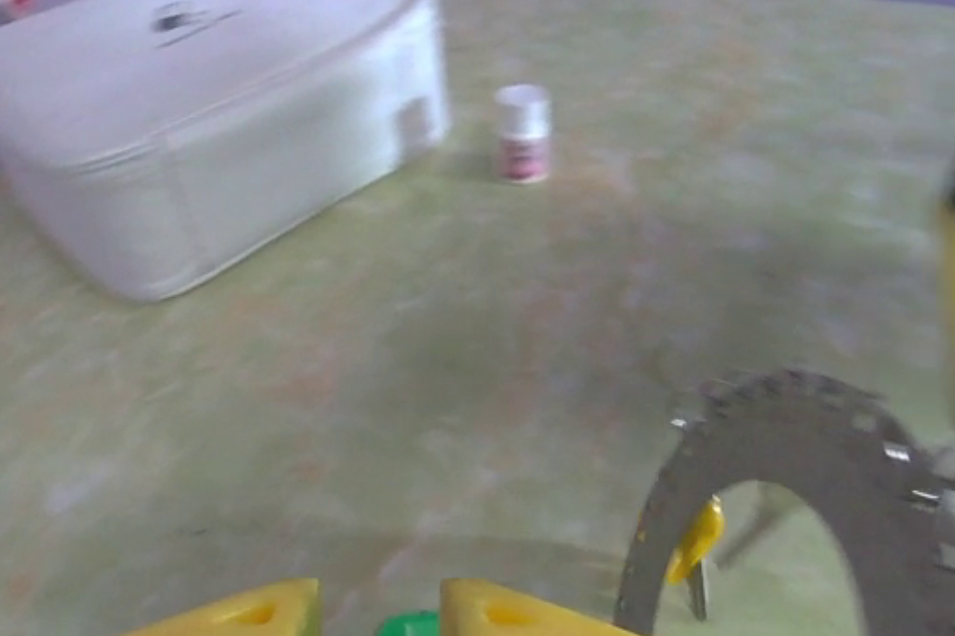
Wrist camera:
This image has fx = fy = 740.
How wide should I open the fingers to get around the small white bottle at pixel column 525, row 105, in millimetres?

around 28 mm

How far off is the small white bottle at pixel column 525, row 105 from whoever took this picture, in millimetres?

around 401 mm

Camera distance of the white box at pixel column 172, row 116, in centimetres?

around 36.2 cm

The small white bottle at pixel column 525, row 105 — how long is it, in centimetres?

around 5.5 cm

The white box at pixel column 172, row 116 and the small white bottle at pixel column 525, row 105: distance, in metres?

around 0.188 m

